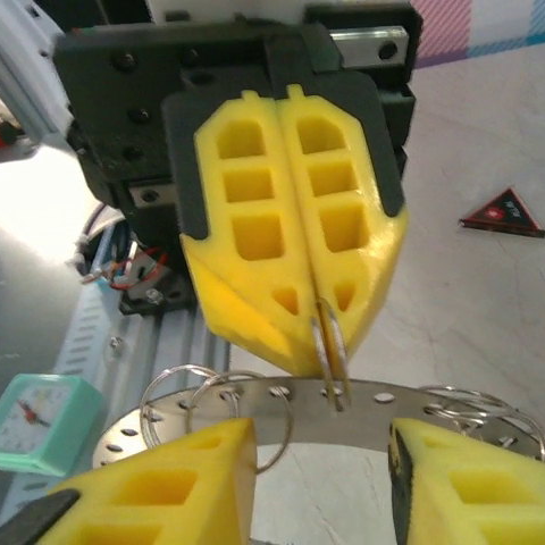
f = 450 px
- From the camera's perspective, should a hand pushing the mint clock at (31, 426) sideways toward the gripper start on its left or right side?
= left
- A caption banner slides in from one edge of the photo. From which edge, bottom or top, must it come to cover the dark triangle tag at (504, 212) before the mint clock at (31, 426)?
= top
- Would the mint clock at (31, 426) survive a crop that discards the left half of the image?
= no
